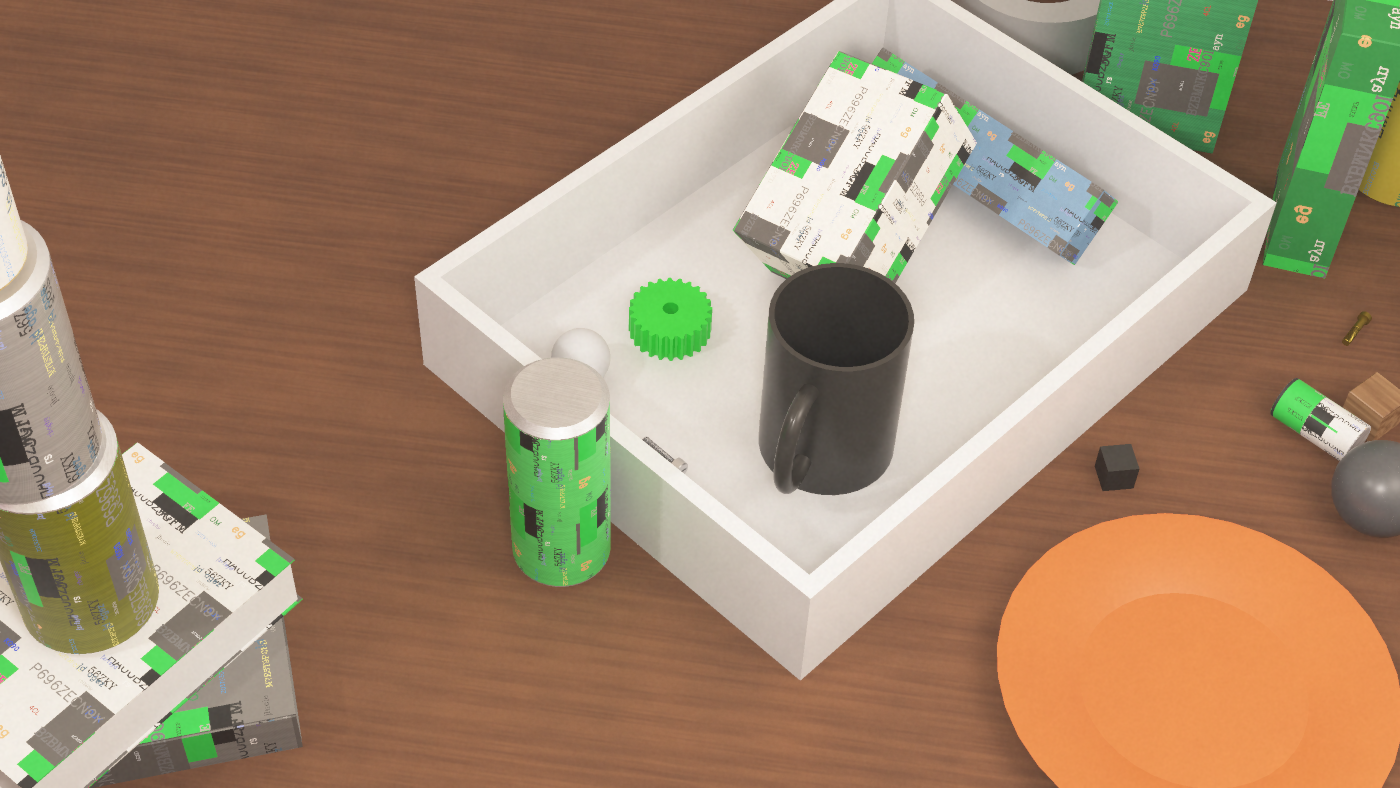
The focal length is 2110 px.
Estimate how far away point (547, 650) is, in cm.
110.4
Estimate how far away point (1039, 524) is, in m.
1.167
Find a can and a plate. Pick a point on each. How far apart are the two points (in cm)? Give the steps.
Can: at (558, 470), depth ≈ 104.8 cm
Plate: at (1195, 663), depth ≈ 110.6 cm
Gap across the image ≈ 34.6 cm
Depth gap = 110.6 - 104.8 = 5.8 cm
Straight-line distance = sqrt(gap across the image^2 + depth gap^2) = sqrt(34.6^2 + 5.8^2) = 35.1 cm
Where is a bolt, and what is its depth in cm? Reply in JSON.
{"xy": [1357, 327], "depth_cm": 126.1}
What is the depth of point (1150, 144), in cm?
126.3
